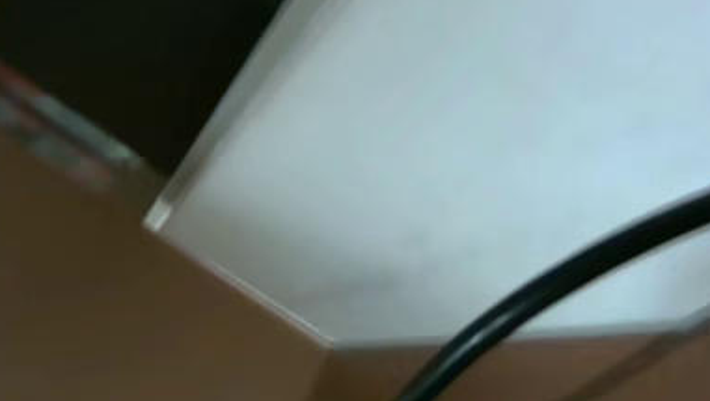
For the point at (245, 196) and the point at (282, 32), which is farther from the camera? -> the point at (245, 196)
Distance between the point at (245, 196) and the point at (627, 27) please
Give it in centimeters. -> Approximately 50 centimetres.
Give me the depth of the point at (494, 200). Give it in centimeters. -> Its depth is about 47 centimetres.
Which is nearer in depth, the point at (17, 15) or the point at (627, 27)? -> That's the point at (627, 27).
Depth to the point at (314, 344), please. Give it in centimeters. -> That's 103 centimetres.
